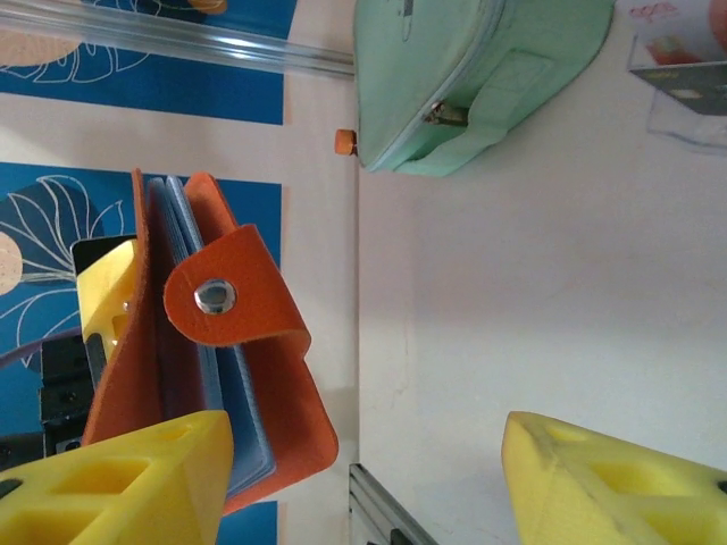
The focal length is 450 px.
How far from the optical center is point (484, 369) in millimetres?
393

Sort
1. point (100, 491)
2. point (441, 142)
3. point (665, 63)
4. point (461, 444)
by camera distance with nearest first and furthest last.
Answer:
point (100, 491) → point (665, 63) → point (441, 142) → point (461, 444)

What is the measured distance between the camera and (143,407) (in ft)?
0.397

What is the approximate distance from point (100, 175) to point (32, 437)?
0.548m

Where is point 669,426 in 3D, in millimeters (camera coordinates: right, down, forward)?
(160, 80, 229)

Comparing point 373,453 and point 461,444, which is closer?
point 461,444

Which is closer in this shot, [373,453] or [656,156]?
[656,156]

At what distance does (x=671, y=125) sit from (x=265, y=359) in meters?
0.241

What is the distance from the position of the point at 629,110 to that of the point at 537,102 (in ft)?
0.246

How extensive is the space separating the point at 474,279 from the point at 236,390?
33.0 centimetres

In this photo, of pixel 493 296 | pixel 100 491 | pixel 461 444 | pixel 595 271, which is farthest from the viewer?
pixel 461 444

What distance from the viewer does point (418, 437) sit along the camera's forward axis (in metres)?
0.518

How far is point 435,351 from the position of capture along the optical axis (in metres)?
0.484

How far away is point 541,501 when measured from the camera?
0.248 feet

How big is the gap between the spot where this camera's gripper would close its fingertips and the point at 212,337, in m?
0.042

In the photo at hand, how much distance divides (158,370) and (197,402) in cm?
1.9

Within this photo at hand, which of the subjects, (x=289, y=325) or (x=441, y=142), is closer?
(x=289, y=325)

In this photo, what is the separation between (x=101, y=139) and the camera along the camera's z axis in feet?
2.289

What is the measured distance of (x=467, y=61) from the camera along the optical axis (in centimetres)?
27.5

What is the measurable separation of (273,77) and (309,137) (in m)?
0.124

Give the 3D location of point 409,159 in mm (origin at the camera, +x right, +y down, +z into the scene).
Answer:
(44, -102, 404)

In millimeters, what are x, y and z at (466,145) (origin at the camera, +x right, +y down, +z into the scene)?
(82, -100, 350)

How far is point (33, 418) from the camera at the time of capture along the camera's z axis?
621mm

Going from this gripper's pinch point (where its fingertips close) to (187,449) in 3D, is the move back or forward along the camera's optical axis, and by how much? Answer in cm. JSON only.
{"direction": "back", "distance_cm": 2.0}

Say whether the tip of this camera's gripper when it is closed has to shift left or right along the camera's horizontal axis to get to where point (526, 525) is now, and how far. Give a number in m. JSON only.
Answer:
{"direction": "right", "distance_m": 0.029}

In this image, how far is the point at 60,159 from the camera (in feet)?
2.220

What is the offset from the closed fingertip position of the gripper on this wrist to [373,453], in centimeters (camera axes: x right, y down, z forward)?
(1.6, 24.0, 57.8)
